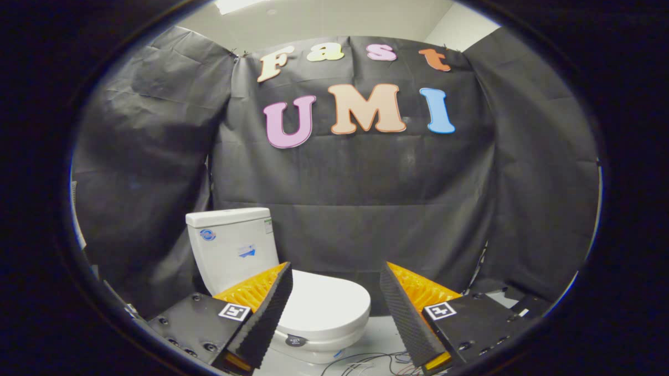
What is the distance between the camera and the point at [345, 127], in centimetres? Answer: 79.6
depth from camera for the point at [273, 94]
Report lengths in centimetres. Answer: 88.0
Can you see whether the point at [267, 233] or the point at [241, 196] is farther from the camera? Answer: point at [241, 196]
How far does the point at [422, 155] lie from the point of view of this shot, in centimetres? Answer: 76.8
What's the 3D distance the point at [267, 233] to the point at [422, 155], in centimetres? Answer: 80.8
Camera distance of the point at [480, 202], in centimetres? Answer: 71.9
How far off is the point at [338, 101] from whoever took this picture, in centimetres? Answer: 78.6
